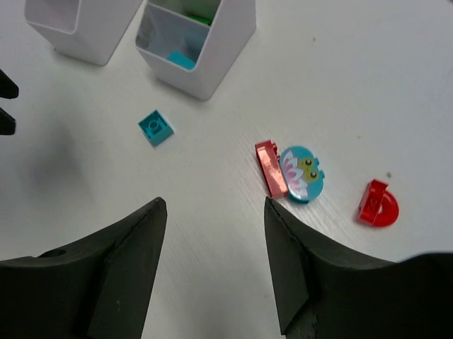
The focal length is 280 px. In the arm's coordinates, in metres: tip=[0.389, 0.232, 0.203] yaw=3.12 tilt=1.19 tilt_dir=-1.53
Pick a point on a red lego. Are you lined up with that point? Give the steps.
Red lego: at (266, 148)
Spot straight below the gripper: (244, 234)
Offset right in the image ≈ 0.029 m
Offset up in the image ≈ 0.093 m
Image right, in the arm's axes = (cos(yaw), sin(yaw)) = (cos(3.12), sin(3.12)) = (-1.000, 0.022)
Image up, in the arm's axes = (-sin(yaw), cos(yaw)) = (-0.022, -1.000)
Move = offset right × image right + offset up × image up = 0.029 × (-1.000, 0.022) + 0.093 × (-0.022, -1.000) = (-0.031, -0.092) m
New position = tip + move = (0.389, 0.232) + (-0.031, -0.092) = (0.358, 0.140) m
Distance to move = √((-0.031)² + (-0.092)²) = 0.097 m
Lined up (within 0.02 m)? 0.097 ≥ 0.02, so no
